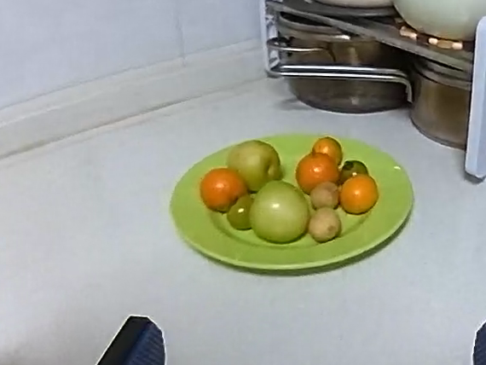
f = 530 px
Q1. What depth does the camera see the green plate at?
A1. I'd estimate 44.1cm.

Q2. Any idea how wide the green fruit @ [280, 213] is?
A2. It measures about 4.7cm.

Q3. What's the range from the camera to the green fruit @ [280, 213]?
A3. The depth is 41.7cm.

Q4. How far into the scene is the small brownish-yellow round fruit @ [322, 225], counting from the camera?
A4. Close to 42.1cm.

